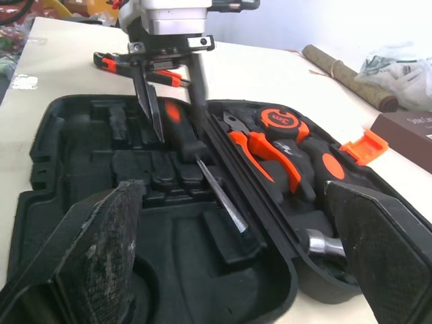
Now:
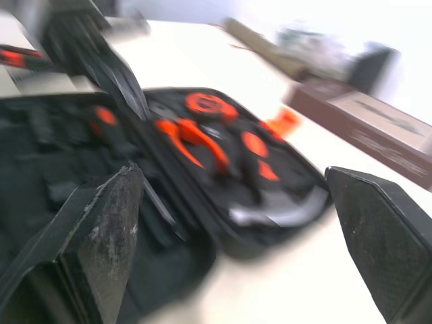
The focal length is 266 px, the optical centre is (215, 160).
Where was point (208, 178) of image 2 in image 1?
[281, 195]
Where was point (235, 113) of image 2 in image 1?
[308, 131]
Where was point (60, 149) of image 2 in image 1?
[132, 147]
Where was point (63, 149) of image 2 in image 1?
[135, 147]
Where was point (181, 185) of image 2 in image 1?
[249, 198]
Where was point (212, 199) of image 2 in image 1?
[284, 218]
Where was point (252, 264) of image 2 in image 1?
[326, 306]
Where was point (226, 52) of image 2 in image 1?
[301, 76]
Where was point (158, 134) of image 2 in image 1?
[228, 143]
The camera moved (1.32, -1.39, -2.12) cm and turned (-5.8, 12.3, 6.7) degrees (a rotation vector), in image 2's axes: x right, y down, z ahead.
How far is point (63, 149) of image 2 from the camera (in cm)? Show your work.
In image 1: (135, 147)
Lens distortion: small
Corrected for the turn = (135, 147) rotated by (5.8, -12.3, -6.7) degrees = (64, 131)
Parallax in y = 131 - 149 = -18 px
Pixels from centre = 131 - 160 = -29 px
Depth = (focal length × move down - pixels from centre × move ahead) / parallax = (266 × (-1.39) - (-29) × (-2.12)) / (-18) = (-369.74 - 61.48) / (-18) = -431.22 / (-18) = 24.0 cm
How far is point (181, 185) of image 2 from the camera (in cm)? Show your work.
In image 1: (249, 198)
Lens distortion: small
Corrected for the turn = (249, 198) rotated by (5.8, -12.3, -6.7) degrees = (194, 170)
Parallax in y = 170 - 185 = -15 px
Pixels from centre = 170 - 160 = 10 px
Depth = (focal length × move down - pixels from centre × move ahead) / parallax = (266 × (-1.39) - 10 × (-2.12)) / (-15) = (-369.74 - (-21.2)) / (-15) = -348.54 / (-15) = 23.2 cm
